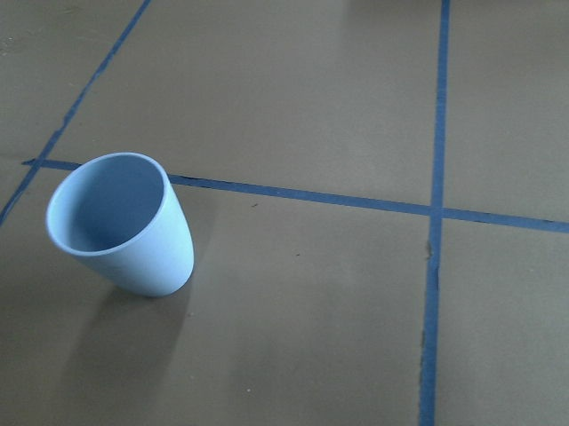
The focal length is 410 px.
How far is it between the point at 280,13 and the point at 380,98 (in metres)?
0.191

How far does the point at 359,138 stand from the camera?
0.407 m

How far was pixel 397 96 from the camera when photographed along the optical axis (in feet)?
1.413

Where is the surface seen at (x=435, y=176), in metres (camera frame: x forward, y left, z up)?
(0.378, -0.137, 0.033)

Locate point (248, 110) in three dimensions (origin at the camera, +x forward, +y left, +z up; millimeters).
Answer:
(441, 40, 109)

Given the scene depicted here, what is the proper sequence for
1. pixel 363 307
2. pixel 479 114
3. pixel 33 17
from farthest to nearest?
pixel 33 17 > pixel 479 114 > pixel 363 307

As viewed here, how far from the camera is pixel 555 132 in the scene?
390 mm

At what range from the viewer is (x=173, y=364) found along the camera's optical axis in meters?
0.316

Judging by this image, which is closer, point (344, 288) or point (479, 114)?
point (344, 288)

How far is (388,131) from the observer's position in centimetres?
40.8

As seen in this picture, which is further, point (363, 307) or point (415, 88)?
point (415, 88)

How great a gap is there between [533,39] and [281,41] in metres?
0.283

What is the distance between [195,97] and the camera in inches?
18.05

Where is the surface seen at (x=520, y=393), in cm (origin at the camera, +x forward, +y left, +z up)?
(28.4, -16.3, -12.7)

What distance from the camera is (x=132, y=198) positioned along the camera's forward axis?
1.056 feet

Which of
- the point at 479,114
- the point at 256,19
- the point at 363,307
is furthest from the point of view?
the point at 256,19

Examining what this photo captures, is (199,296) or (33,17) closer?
(199,296)

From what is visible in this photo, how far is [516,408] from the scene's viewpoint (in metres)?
0.280

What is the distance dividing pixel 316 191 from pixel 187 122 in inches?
6.48

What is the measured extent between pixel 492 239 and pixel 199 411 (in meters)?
0.268

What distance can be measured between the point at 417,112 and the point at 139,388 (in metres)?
0.355

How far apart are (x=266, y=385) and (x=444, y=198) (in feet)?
0.719

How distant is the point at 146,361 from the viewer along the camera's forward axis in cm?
31.8
